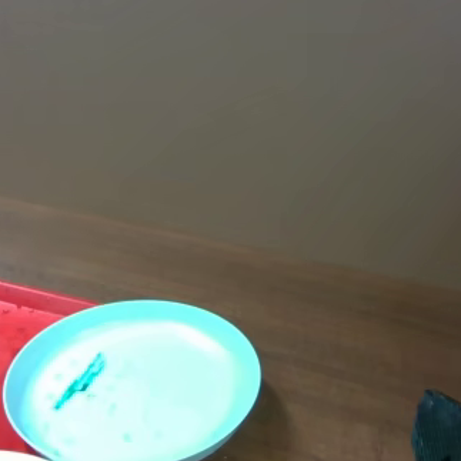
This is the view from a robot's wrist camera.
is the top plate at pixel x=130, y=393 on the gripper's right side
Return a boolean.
False
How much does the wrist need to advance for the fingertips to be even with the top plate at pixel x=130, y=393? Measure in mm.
192 millimetres.
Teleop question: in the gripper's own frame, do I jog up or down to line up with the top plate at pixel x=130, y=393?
Down.
